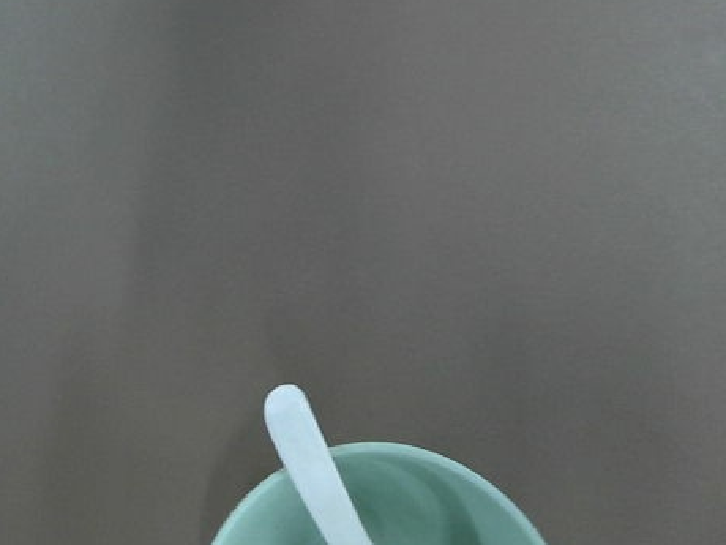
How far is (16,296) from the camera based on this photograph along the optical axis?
1.207 ft

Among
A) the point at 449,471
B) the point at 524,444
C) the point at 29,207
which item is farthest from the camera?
the point at 29,207

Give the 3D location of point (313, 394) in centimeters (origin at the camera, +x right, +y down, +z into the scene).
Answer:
(-2.2, 5.5, 32.8)

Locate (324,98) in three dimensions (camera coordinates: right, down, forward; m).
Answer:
(-0.019, -0.087, 0.365)

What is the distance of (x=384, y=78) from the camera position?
0.362 meters

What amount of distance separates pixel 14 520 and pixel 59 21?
27.1 centimetres

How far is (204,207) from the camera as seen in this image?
36.2 cm

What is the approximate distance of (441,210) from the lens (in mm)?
339

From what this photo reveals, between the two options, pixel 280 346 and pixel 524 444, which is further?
pixel 280 346

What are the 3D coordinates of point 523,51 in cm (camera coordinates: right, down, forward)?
(7.6, -10.5, 35.3)

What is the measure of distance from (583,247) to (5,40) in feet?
1.111

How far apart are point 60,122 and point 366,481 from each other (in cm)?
25.7

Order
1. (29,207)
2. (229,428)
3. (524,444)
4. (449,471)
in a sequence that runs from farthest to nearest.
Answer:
(29,207), (229,428), (524,444), (449,471)

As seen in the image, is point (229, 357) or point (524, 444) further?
point (229, 357)

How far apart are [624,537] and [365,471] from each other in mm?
107

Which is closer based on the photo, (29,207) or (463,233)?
(463,233)

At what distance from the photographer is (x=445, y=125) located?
1.148 feet

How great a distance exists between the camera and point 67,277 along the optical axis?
1.198 feet

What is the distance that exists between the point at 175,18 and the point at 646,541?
0.340 meters

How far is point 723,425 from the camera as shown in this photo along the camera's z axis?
0.295 meters

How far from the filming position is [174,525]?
0.323 m

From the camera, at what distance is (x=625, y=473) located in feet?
0.974

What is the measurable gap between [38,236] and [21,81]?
96 mm
